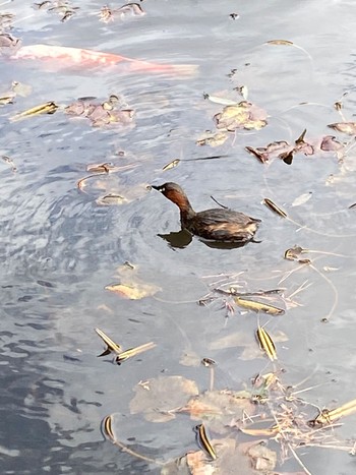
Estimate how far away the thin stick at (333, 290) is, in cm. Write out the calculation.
Edge pixels: (312, 264), (325, 322)
Physical size ≈ 29.2 cm
Apparent size = √((325 − 312)² + (322 − 264)²) = 59 px
Focal length ≈ 810 px
Distance from the camera = focal length × physical size / apparent size = 810 × 29.2 / 59 = 400.9 cm
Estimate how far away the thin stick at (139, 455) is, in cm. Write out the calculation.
Edge pixels: (112, 442), (163, 465)
Physical size ≈ 22.8 cm
Apparent size = √((163 − 112)² + (465 − 442)²) = 56 px
Distance from the camera = focal length × physical size / apparent size = 810 × 22.8 / 56 = 329.8 cm
